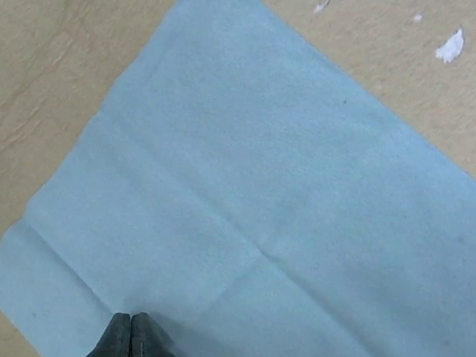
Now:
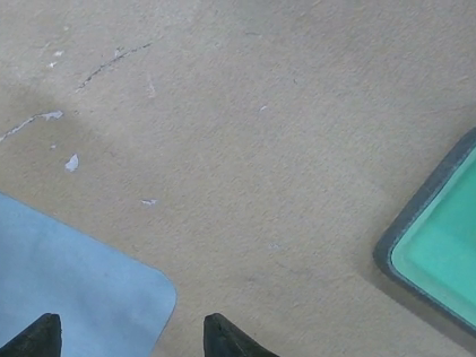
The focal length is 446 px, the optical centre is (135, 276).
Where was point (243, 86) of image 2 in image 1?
out of view
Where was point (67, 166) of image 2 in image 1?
[438, 54]
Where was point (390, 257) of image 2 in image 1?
out of view
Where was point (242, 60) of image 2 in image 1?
out of view
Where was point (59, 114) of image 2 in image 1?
out of view
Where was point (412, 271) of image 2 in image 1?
out of view
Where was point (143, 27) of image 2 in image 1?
out of view
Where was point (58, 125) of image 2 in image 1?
out of view
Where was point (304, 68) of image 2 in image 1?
out of view
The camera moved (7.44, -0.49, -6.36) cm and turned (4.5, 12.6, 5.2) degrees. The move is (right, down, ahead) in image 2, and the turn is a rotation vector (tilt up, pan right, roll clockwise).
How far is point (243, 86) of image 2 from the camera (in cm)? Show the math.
Same point in image 1: out of view, so can't triangulate
Estimated depth: about 17.8 cm
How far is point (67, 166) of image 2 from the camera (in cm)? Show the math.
Same point in image 1: (438, 54)
Lens distortion: too large to triangulate
Estimated depth: about 19.2 cm
